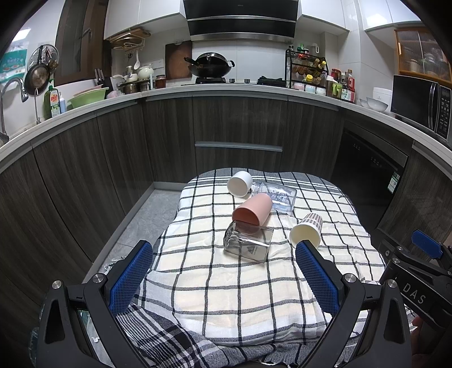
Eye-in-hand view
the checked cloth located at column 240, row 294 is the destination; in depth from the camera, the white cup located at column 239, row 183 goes closer
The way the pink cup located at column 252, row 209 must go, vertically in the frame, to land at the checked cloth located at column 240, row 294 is down.
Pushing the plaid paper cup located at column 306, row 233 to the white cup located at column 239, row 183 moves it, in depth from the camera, farther
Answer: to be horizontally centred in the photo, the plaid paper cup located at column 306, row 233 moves left.
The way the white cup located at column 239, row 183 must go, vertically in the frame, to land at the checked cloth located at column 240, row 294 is down.
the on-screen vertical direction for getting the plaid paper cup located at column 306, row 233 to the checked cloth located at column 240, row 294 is down
